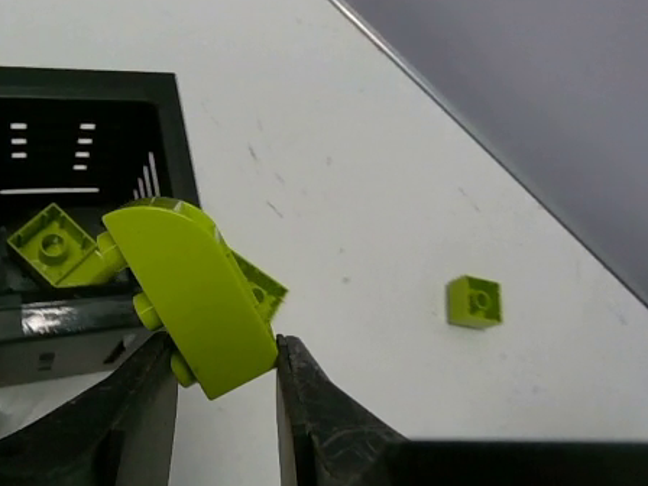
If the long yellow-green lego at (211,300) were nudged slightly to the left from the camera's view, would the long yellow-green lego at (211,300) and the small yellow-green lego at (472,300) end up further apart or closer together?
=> further apart
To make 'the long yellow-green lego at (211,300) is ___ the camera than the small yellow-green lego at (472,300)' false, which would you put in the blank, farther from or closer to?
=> farther from
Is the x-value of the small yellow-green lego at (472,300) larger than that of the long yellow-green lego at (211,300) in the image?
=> yes
